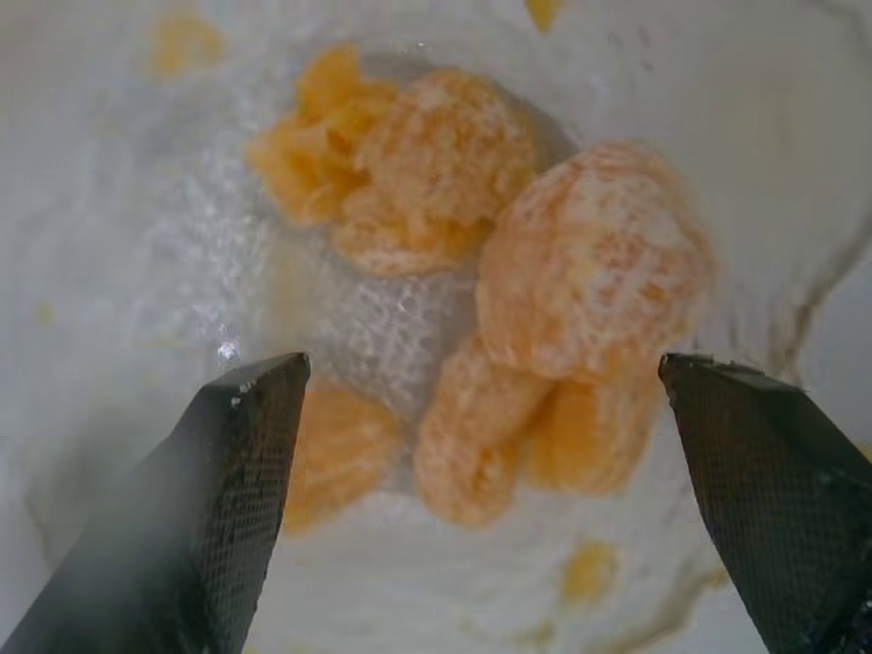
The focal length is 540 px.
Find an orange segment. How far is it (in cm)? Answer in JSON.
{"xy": [349, 439], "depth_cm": 15.7}
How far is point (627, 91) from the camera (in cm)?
14.6
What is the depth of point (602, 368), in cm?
11.3
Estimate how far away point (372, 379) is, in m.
0.159
